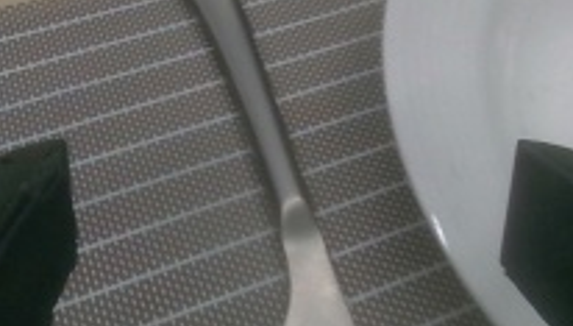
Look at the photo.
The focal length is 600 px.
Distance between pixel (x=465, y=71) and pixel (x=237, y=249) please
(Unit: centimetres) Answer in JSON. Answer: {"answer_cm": 7.8}
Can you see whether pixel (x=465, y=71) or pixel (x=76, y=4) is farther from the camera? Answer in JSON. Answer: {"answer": "pixel (x=76, y=4)"}
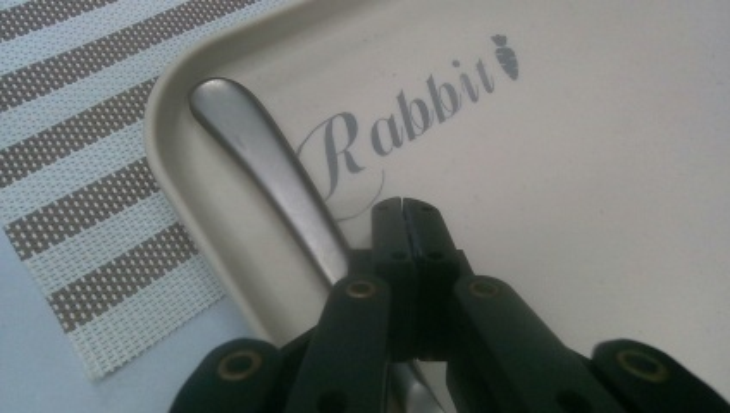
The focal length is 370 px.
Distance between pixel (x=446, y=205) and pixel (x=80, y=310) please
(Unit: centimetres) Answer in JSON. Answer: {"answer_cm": 10.7}
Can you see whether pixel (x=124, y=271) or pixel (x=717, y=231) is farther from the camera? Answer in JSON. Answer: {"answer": "pixel (x=717, y=231)"}
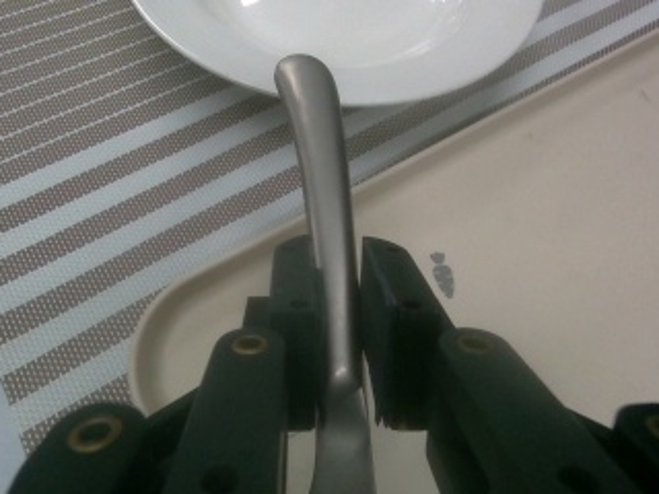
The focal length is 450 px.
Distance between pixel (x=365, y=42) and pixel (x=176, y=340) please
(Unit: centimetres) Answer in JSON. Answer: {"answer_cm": 17.6}
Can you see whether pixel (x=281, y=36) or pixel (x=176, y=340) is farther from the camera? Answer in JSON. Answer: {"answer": "pixel (x=281, y=36)"}
